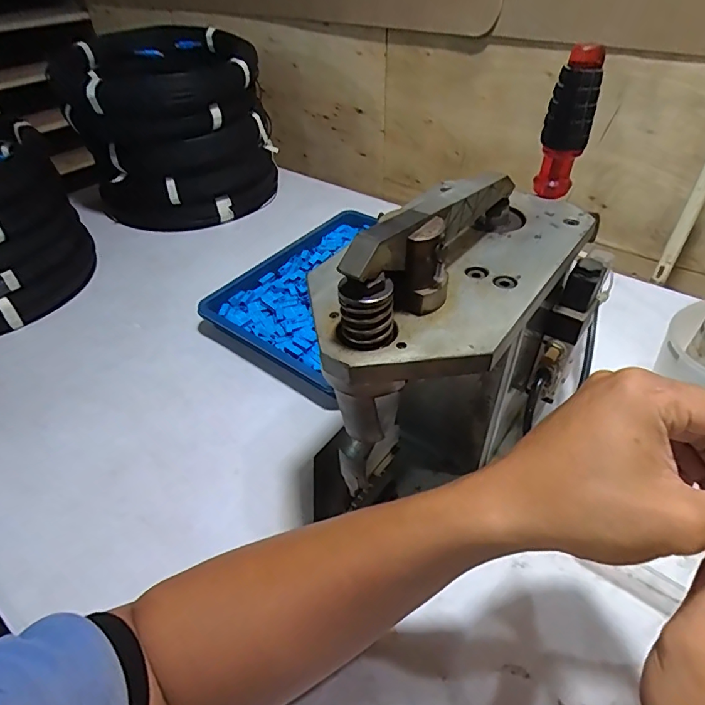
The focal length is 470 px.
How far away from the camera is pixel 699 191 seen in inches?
22.81

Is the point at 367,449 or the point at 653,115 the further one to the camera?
the point at 653,115

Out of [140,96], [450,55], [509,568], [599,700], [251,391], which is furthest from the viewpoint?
[450,55]

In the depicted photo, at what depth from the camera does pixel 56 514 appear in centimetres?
42.8

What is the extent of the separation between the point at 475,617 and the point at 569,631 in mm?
69

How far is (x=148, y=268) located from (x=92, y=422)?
0.895 ft

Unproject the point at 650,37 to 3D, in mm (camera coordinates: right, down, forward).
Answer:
(376, -396, 598)

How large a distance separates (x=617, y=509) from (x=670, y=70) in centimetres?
67.0

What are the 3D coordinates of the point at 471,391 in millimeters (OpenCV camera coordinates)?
(94, 31, 373)

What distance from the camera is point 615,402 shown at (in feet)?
0.69

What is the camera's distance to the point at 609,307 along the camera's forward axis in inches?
25.32

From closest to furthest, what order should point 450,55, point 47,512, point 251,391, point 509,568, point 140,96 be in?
point 509,568, point 47,512, point 251,391, point 140,96, point 450,55

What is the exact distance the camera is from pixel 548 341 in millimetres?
403

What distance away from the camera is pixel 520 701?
324mm

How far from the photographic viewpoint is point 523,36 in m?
0.68

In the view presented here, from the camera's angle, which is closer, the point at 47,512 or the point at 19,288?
the point at 47,512

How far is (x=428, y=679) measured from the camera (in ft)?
1.09

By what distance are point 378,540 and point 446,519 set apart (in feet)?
0.12

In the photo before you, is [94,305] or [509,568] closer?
[509,568]

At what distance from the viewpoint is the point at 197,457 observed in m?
0.48

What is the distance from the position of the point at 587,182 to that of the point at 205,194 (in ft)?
1.97

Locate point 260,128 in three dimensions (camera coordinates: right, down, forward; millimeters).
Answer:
(-150, -366, 774)

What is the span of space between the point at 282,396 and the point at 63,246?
0.39 m
